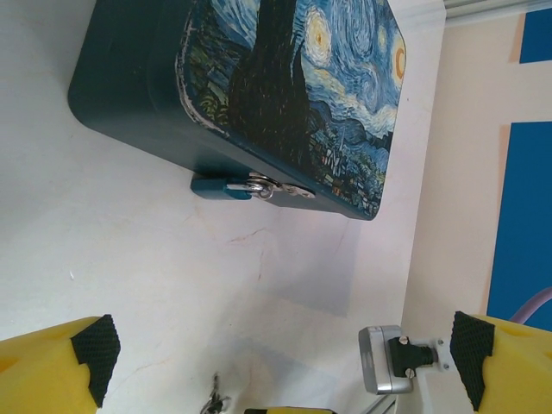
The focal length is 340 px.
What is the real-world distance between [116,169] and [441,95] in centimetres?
68.7

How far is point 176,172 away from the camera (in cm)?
18.2

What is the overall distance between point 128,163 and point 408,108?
1.511 feet

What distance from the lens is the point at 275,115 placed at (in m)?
0.126

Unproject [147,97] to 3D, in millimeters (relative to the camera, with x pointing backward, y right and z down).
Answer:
(-102, -39, -33)

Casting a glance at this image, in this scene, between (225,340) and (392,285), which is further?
(392,285)

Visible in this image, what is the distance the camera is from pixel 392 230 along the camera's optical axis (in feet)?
1.659

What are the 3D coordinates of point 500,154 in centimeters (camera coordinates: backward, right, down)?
(-60.2, 40.2, -9.3)

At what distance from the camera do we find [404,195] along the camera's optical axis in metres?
0.537

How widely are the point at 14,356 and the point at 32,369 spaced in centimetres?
1.1

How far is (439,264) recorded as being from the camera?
0.628 m

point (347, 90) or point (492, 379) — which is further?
point (347, 90)

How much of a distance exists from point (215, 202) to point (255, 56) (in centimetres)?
10.9

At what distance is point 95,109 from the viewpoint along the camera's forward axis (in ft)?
0.412

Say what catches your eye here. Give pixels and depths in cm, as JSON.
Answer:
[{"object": "starry-night tin", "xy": [285, 95], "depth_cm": 12.9}, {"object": "small teal padlock", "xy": [222, 187], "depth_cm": 17.7}]

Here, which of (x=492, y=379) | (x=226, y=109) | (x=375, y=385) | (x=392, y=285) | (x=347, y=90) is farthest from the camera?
(x=392, y=285)

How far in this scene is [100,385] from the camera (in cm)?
8.8

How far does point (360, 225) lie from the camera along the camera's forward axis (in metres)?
0.402
